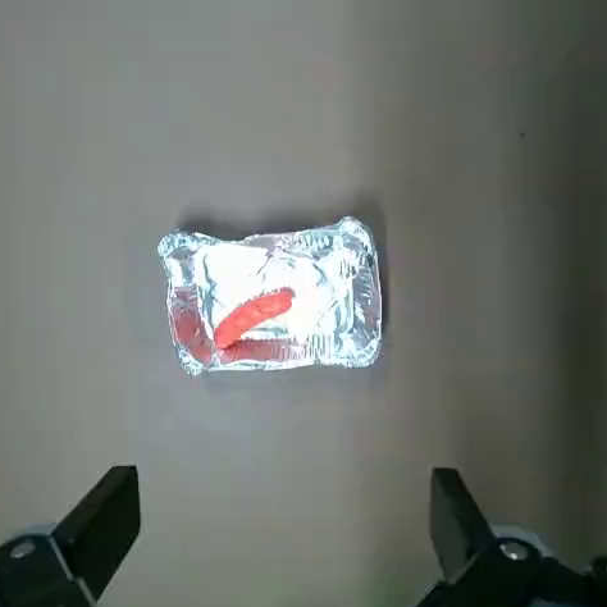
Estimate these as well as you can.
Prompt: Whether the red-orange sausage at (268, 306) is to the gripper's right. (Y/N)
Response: N

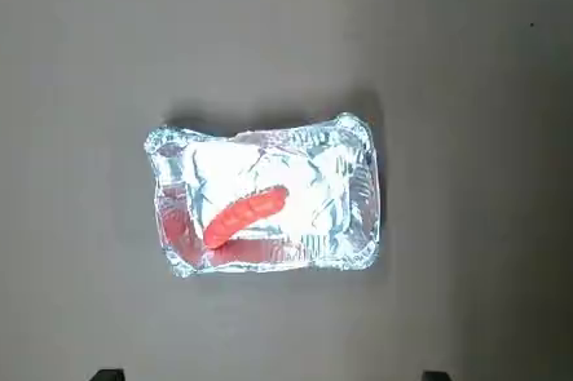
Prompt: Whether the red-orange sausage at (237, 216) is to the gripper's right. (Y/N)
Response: N

